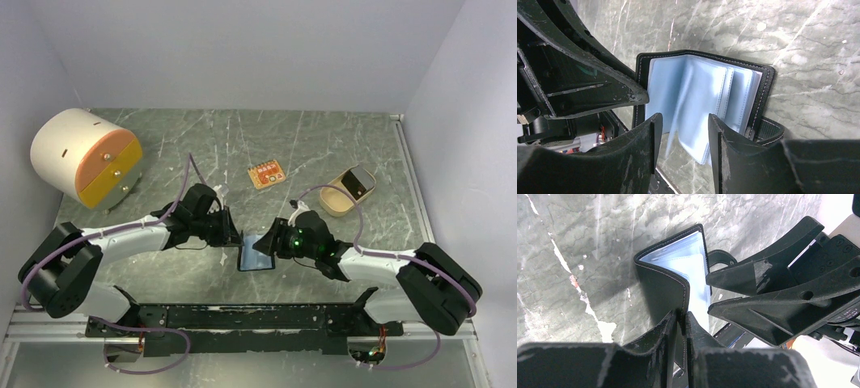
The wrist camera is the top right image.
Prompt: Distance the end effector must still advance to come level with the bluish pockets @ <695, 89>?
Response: about 3 centimeters

